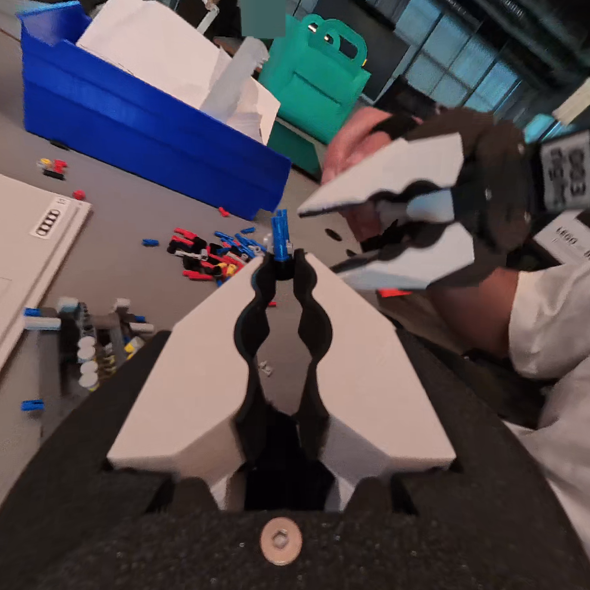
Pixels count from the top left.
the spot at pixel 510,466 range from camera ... 6 centimetres.
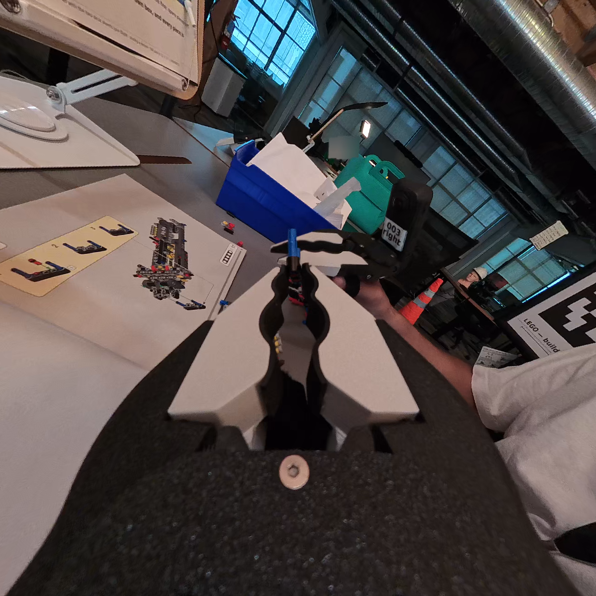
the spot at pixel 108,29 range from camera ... 23 centimetres.
